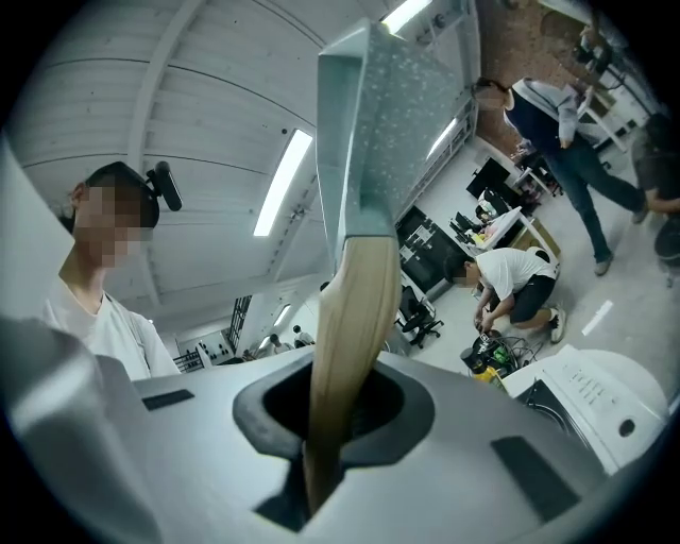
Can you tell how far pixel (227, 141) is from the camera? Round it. It's 41 in away.
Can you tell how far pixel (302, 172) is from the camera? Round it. It's 73 in away.
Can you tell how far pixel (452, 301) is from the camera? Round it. It's 121 in away.
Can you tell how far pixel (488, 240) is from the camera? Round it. It's 54 in away.
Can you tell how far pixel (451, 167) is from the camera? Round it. It's 144 in away.
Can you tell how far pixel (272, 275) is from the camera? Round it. It's 120 in away.
